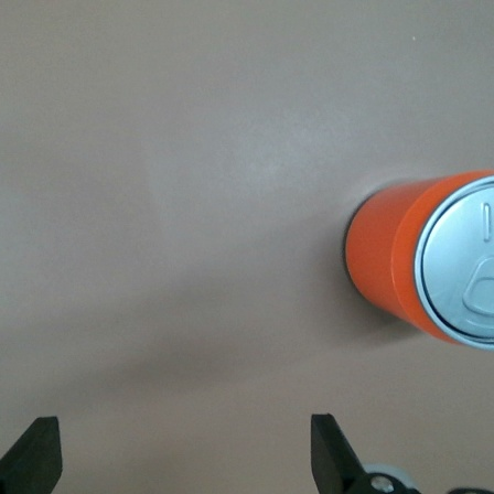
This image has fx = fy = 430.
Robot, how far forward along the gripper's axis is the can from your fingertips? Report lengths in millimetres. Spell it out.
Two hundred thirty-seven millimetres.
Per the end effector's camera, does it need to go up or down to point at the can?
Up.
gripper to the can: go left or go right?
Right.
